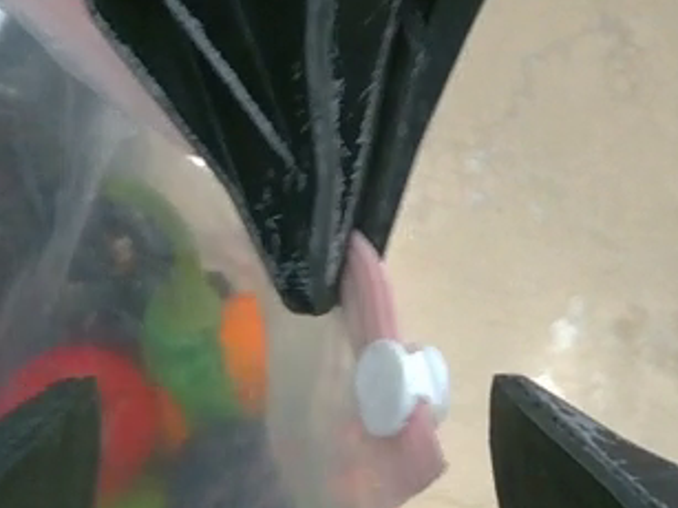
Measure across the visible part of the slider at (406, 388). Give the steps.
Physical size ≈ 1.6 cm
Opposite edges: (354, 388), (449, 388)
Size in pixels = 449 - 354 = 95 px
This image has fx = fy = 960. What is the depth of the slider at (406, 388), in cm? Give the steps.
Depth = focal length · physical size / size in pixels = 960 · 1.6 / 95 = 16.2 cm
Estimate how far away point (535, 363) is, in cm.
52.3
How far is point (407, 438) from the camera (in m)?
0.15
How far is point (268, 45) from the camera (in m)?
0.16
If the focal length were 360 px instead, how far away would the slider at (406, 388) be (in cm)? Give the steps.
Depth = focal length · physical size / size in pixels = 360 · 1.6 / 95 = 6.1 cm
